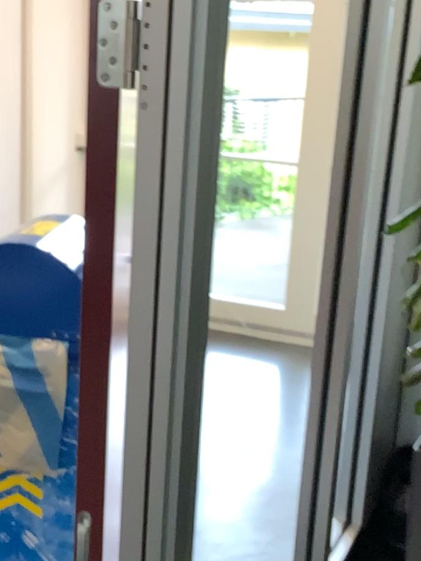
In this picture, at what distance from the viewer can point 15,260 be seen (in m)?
2.36

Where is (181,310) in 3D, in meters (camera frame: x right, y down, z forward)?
(-0.04, 0.04, 1.44)

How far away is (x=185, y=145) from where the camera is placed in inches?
53.9

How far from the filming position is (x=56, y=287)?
2319mm

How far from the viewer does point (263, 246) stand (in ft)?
8.43

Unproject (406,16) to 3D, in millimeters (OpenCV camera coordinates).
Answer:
(539, -727, 2775)

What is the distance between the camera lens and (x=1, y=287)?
232 cm

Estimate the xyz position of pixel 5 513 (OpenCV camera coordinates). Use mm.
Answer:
(-510, 582, 2435)

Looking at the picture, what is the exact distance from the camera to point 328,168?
245 cm

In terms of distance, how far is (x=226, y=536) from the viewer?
3018 millimetres

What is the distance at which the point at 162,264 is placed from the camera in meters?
1.42

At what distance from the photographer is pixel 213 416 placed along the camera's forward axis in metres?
2.99

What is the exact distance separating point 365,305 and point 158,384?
45.2 inches
